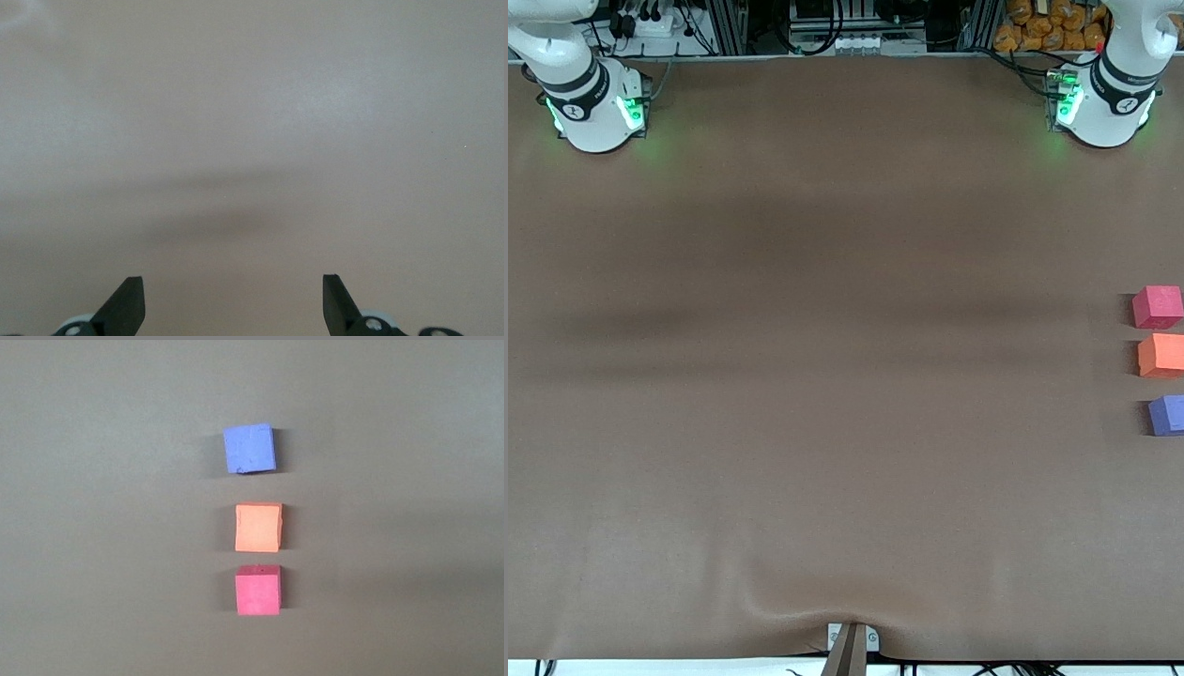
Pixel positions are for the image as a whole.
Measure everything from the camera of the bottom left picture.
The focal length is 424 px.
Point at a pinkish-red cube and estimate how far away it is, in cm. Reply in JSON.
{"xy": [257, 590], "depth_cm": 59.8}
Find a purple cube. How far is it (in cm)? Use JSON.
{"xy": [251, 449], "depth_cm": 55.6}
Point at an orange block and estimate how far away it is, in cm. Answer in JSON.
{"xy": [257, 528], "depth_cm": 57.9}
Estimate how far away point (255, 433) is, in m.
0.551
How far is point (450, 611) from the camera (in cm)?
65.0
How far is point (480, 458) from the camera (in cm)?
59.9
